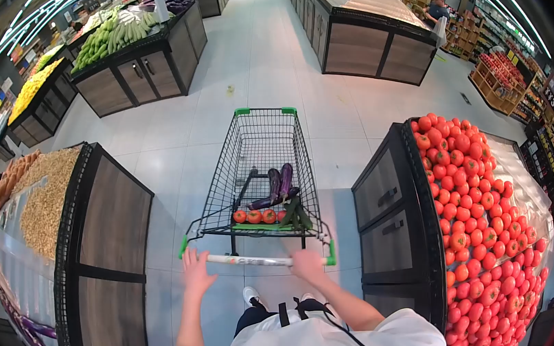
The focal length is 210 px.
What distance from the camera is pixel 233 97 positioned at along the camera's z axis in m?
2.15

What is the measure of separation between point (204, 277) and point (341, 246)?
1185 mm

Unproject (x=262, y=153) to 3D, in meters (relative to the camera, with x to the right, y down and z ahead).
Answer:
(-0.089, -0.119, 1.309)

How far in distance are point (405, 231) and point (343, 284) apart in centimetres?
73.3

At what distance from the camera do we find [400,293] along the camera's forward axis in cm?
80.6

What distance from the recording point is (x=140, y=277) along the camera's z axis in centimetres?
122.8

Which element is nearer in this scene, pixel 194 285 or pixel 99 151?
pixel 194 285

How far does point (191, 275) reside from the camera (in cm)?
51.9

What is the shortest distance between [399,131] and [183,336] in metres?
1.20

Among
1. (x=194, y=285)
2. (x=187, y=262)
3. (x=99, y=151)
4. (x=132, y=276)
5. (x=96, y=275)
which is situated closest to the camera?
(x=194, y=285)

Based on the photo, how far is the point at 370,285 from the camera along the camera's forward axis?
3.745ft

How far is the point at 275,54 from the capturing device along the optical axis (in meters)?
2.42

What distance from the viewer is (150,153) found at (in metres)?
1.93

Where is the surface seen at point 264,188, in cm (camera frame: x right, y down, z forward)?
(-7.3, 9.5, 126.4)

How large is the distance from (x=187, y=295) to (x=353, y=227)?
1322 millimetres

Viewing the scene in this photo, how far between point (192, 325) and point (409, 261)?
3.031ft

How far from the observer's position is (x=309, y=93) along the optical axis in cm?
219.7

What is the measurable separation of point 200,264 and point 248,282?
0.92 meters

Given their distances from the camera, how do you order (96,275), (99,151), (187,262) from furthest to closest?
(99,151) > (96,275) > (187,262)

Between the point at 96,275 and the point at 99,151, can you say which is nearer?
the point at 96,275

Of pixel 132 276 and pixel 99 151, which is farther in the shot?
pixel 132 276

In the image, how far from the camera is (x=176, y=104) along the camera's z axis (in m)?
2.14

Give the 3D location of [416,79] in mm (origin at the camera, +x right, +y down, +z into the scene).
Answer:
(1794, -1217, 2077)
